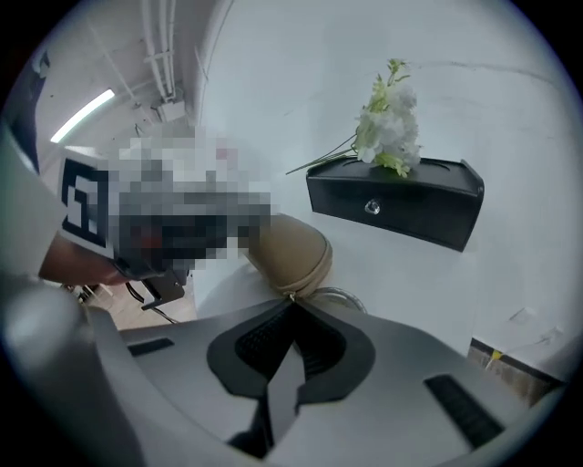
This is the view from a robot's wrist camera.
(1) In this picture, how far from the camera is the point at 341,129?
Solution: 43.6 cm.
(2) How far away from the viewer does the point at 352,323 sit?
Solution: 6.4 cm.
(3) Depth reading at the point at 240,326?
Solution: 6.3 cm.
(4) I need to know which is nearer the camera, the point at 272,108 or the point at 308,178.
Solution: The point at 308,178.
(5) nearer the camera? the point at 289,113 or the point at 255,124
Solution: The point at 289,113.
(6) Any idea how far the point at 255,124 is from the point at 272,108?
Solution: 27.8 cm.
